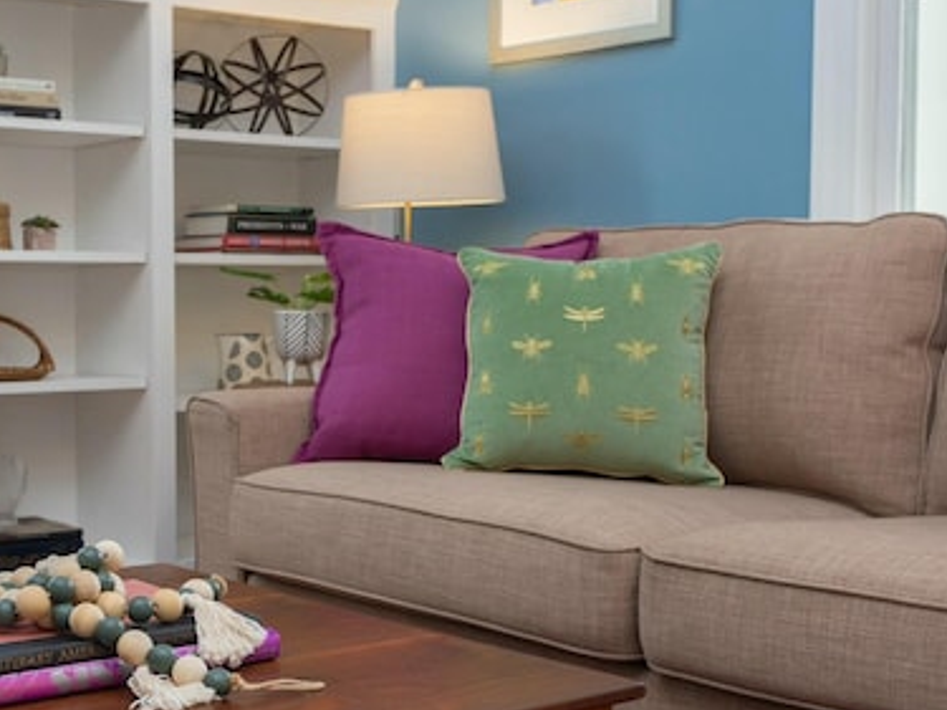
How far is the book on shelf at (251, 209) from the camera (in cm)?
398.3
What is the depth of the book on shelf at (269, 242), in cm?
392.4
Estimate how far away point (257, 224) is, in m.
3.929
